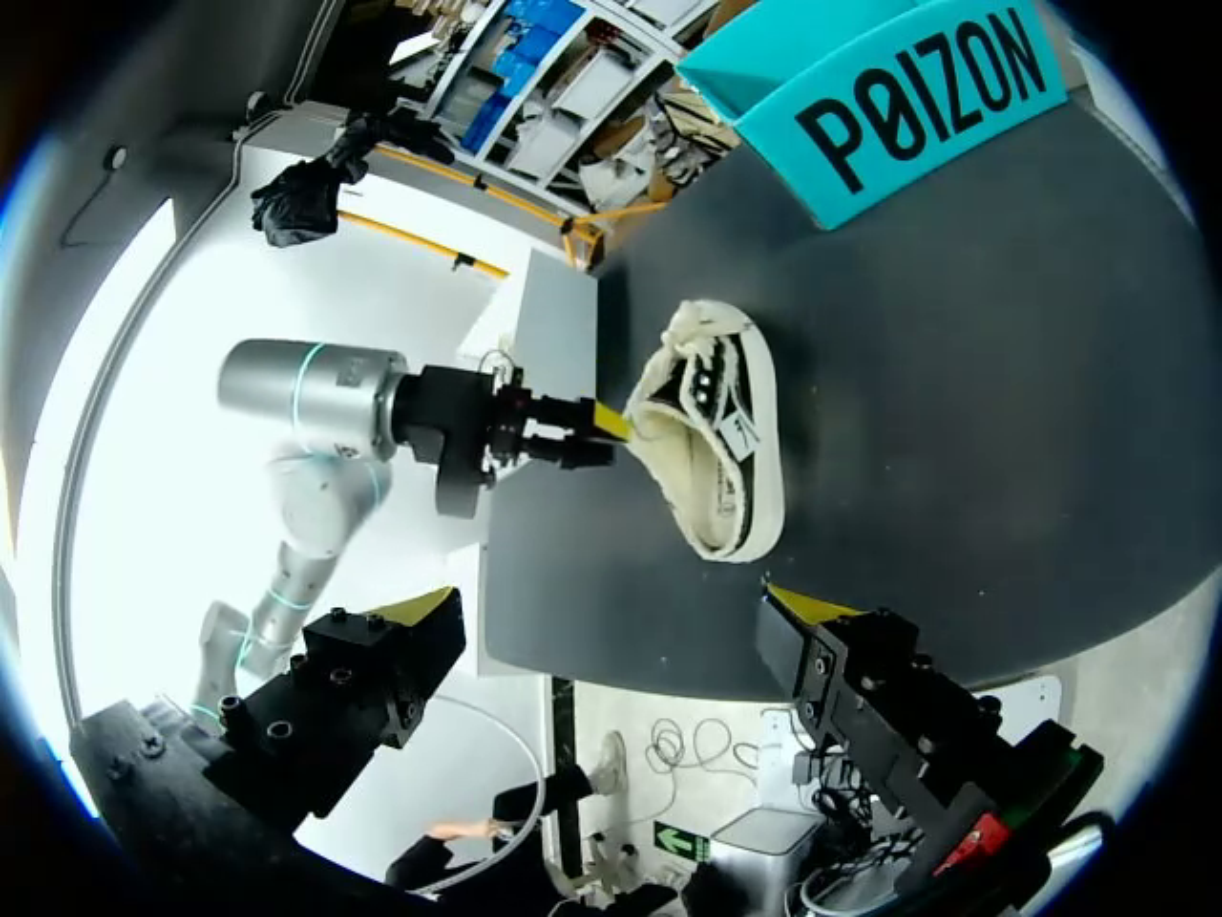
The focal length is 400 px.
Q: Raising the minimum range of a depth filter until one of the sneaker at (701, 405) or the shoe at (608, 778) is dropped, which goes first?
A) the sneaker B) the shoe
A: A) the sneaker
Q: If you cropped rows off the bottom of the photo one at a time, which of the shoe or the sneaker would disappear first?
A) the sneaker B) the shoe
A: B) the shoe
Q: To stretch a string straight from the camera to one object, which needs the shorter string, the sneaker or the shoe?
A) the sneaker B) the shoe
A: A) the sneaker
